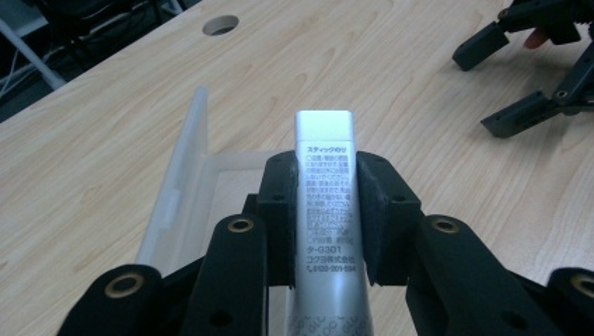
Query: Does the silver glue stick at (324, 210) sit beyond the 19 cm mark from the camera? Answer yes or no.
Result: No.
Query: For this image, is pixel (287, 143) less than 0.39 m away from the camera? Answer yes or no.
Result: Yes.
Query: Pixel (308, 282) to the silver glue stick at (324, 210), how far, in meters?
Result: 0.02 m.
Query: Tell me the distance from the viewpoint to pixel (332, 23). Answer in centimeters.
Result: 36 cm.
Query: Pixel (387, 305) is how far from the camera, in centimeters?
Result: 18 cm.
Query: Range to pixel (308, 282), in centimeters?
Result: 8 cm.
